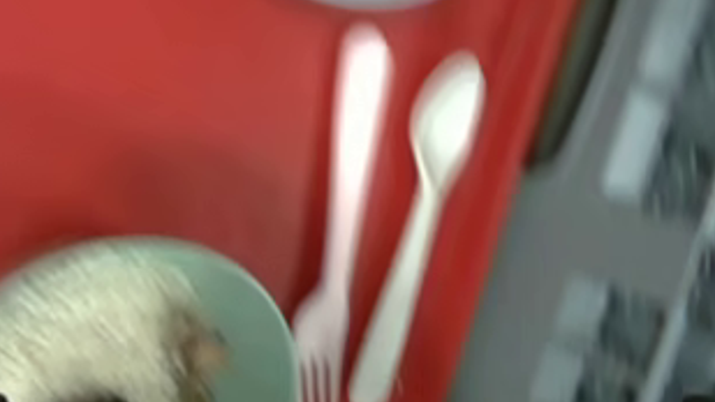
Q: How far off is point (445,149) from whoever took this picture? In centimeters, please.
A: It's about 32.2cm away.
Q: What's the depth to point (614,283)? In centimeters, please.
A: Point (614,283) sits about 31.3cm away.
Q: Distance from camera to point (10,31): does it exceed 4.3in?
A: yep
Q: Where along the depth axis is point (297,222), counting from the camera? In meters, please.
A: I'd say 0.296m.
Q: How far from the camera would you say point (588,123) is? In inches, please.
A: Its depth is about 13.1in.
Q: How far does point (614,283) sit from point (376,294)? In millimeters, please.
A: My estimate is 99mm.
